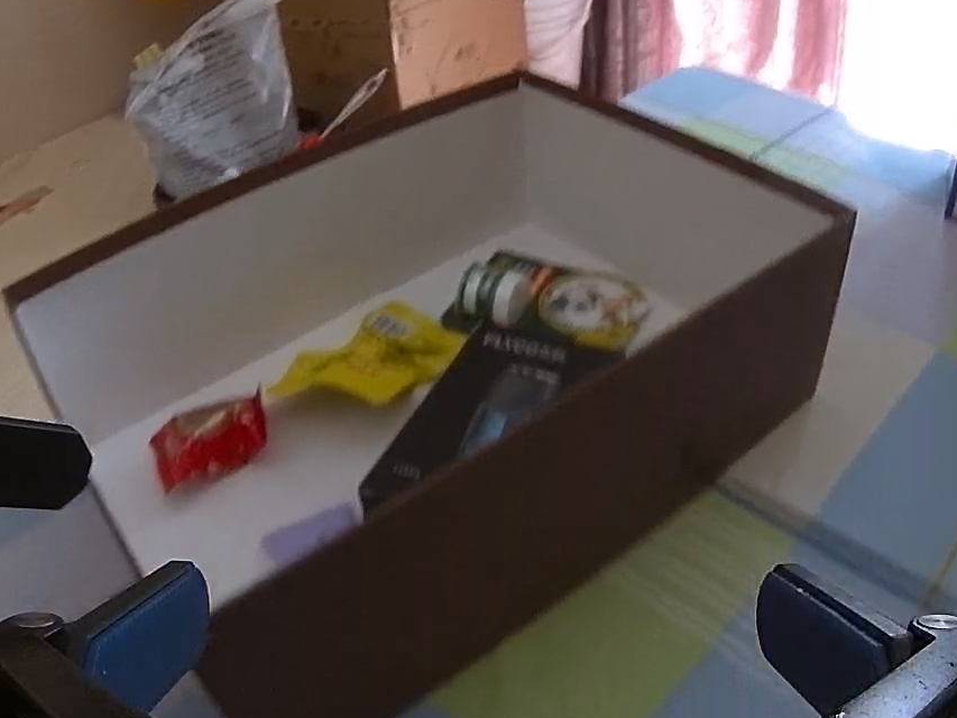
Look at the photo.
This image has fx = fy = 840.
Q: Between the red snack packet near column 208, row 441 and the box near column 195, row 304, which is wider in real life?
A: The box.
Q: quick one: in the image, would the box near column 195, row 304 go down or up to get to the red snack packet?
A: Down.
